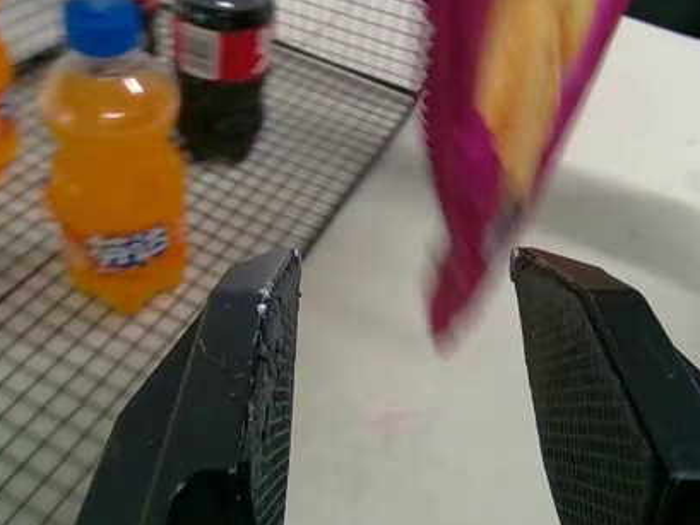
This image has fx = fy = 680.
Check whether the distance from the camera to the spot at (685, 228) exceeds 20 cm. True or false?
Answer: true
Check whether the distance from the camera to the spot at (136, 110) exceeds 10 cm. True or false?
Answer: true
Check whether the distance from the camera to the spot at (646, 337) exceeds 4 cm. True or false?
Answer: true
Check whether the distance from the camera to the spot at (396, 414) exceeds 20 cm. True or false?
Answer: true
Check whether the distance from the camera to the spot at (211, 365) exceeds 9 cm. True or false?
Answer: false
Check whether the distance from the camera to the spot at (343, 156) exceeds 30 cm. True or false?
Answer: true
